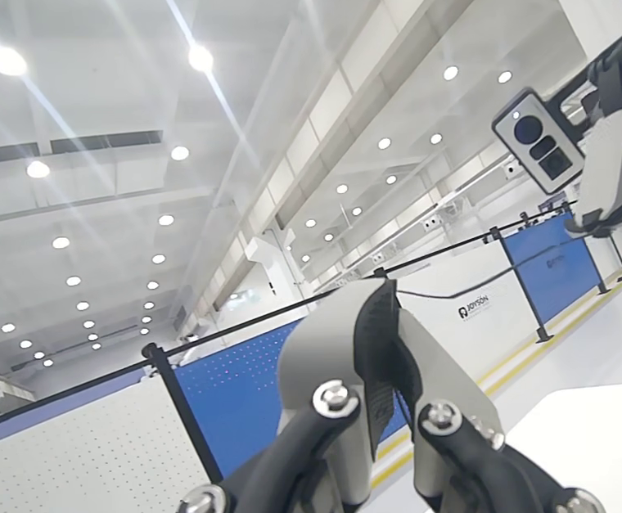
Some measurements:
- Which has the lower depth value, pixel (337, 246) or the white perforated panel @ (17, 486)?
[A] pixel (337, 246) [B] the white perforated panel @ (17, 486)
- B
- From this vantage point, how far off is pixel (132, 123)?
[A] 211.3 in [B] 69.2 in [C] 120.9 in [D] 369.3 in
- A
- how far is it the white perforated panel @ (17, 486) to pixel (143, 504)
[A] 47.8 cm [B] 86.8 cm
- A
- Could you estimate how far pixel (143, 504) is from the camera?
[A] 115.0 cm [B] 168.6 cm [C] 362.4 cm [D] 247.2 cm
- B
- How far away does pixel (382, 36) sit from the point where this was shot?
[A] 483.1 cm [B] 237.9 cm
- A
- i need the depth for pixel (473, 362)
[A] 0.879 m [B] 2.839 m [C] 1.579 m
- B
